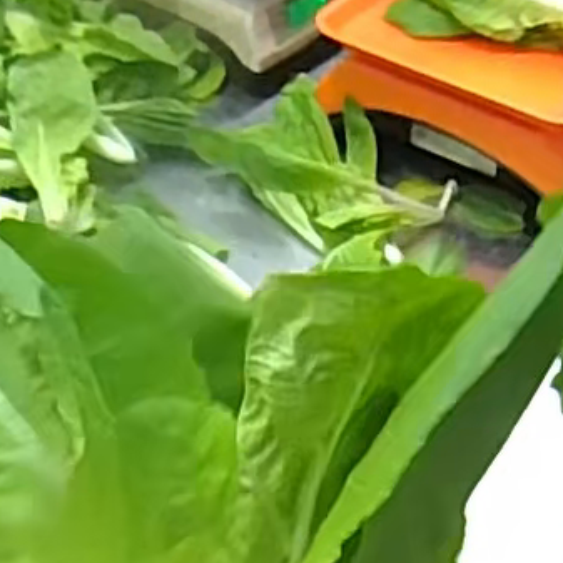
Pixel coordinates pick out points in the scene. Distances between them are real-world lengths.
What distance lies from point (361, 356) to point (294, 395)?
0.02 meters

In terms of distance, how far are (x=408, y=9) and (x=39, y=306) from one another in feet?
2.01

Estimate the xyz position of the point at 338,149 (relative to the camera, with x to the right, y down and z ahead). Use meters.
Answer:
(0.047, -0.106, 0.844)

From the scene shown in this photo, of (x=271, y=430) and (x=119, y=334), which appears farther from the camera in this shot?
(x=119, y=334)

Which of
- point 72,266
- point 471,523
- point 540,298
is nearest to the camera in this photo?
point 540,298

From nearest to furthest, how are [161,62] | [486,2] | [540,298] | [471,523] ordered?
[540,298]
[486,2]
[161,62]
[471,523]

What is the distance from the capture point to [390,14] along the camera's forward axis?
0.81m

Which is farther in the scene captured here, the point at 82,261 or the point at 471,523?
the point at 471,523

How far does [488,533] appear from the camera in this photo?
3.240 feet

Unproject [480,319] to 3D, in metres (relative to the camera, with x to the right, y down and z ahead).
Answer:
(0.048, 0.009, 0.244)

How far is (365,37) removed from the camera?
79.5 cm

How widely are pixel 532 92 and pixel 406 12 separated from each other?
0.410ft

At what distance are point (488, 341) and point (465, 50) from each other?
583mm

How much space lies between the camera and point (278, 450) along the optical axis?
0.827 feet

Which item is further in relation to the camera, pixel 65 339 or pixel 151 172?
pixel 151 172

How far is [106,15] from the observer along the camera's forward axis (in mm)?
941

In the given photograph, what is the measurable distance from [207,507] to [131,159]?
564mm

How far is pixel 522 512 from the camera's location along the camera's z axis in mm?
973

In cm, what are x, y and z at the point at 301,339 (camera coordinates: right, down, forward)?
(0.5, 1.4, 24.4)

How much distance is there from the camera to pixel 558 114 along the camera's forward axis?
2.372 feet

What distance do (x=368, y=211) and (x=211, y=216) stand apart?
0.430 feet

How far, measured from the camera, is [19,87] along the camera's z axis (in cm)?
81.1

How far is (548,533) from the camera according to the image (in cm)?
95.6
